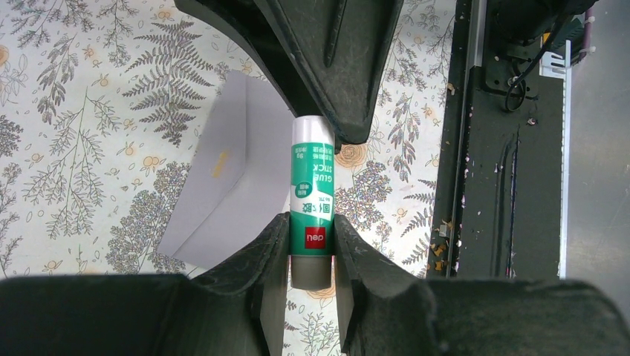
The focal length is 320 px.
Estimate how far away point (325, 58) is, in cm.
12.9
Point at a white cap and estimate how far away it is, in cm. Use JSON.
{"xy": [309, 266], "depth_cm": 13.0}
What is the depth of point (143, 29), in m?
0.38
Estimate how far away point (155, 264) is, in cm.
33.0
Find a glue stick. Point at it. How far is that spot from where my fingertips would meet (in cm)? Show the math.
Where the fingertips would meet: at (311, 221), depth ≈ 14.9 cm
Glue stick: at (311, 244), depth ≈ 13.0 cm
Ahead = object depth − fingertip depth = 13.0 − 14.9 = -1.9 cm
Right of the fingertips ≈ 0.0 cm
Down from the fingertips ≈ 0.7 cm
Total distance = √(ahead² + right² + down²) = √((-1.9)² + 0.0² + 0.7²) = 2.0 cm
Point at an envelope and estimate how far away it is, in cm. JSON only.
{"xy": [235, 192], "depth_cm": 34.9}
